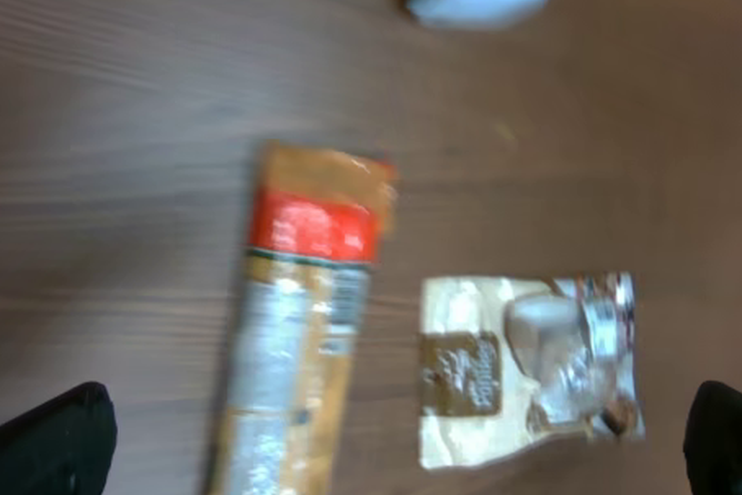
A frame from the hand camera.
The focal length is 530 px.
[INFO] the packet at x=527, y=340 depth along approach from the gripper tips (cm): 31
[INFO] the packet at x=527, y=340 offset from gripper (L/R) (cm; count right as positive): 13
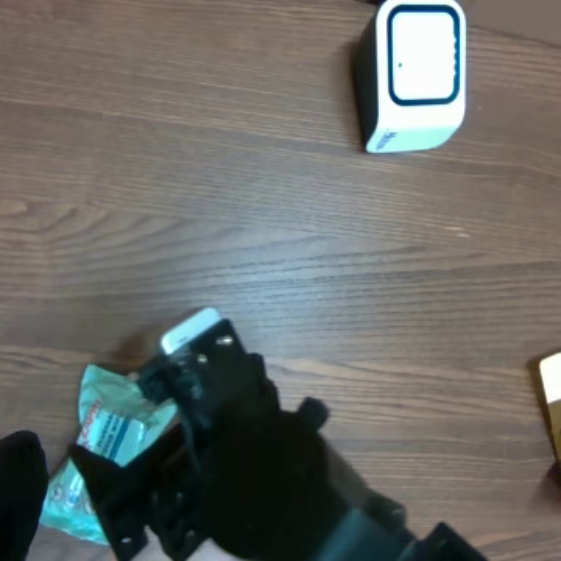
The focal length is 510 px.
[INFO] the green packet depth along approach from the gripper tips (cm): 25
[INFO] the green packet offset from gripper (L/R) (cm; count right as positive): -15
